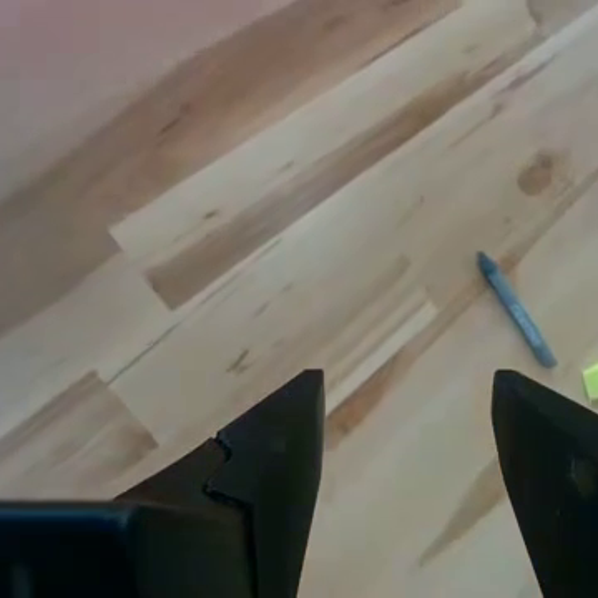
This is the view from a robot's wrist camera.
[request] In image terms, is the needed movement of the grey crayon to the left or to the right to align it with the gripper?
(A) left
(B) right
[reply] A
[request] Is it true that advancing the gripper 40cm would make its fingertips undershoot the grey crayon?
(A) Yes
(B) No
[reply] B
